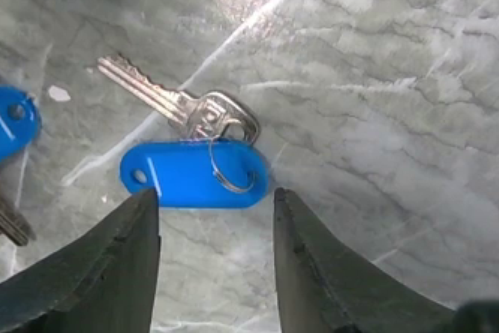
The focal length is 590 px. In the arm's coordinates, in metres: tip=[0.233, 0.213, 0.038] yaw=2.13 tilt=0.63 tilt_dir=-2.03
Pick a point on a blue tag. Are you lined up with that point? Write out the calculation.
Blue tag: pixel (182, 170)
Going straight down, the gripper lands at: (243, 170)
Offset right in the image ≈ -0.018 m
Offset up in the image ≈ -0.003 m
Image right, in the arm's axes = (cos(yaw), sin(yaw)) = (cos(2.13), sin(2.13)) = (-0.531, 0.848)
Image up, in the arm's axes = (-sin(yaw), cos(yaw)) = (-0.848, -0.531)
Move = offset right × image right + offset up × image up = -0.018 × (-0.531, 0.848) + (-0.003) × (-0.848, -0.531) = (0.012, -0.014) m
New position = tip + move = (0.233, 0.213) + (0.012, -0.014) = (0.245, 0.199) m
Length of the move = √(0.012² + (-0.014)²) = 0.018 m
Lined up (within 0.02 m)? 0.018 < 0.02, so yes
